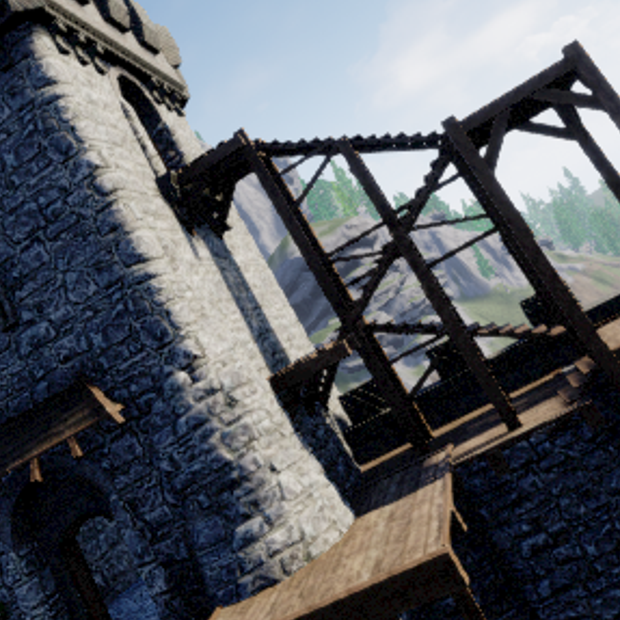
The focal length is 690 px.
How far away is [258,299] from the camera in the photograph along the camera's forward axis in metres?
21.2

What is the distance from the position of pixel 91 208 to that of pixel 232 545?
7.87m

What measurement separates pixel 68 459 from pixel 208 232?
7.54m

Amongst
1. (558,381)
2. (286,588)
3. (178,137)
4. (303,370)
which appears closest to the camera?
(286,588)

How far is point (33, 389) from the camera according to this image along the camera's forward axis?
15.9 metres

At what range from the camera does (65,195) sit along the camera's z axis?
1547 centimetres

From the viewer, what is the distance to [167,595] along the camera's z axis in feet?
50.4

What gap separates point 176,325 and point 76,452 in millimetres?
3426

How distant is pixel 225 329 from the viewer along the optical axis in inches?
636

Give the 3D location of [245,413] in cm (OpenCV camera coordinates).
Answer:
(-149, 213, 1512)

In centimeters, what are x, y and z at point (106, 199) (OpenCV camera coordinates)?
(-474, -256, 1529)

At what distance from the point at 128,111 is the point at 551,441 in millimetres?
13313

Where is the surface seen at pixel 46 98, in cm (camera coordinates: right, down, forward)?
(-638, -509, 1541)

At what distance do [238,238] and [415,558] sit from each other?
13.1 m

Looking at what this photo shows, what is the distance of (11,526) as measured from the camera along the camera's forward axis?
16229 millimetres

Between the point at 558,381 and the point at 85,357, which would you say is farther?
the point at 558,381

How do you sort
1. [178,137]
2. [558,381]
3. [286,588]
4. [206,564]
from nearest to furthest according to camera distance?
[286,588]
[206,564]
[558,381]
[178,137]

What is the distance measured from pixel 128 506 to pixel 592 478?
9.94 metres

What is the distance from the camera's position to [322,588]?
42.0ft

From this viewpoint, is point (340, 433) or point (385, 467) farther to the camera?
point (340, 433)

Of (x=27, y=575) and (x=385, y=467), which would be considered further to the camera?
(x=385, y=467)

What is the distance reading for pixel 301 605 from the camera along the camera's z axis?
1253 centimetres

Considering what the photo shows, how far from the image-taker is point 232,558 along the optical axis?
14.8 m
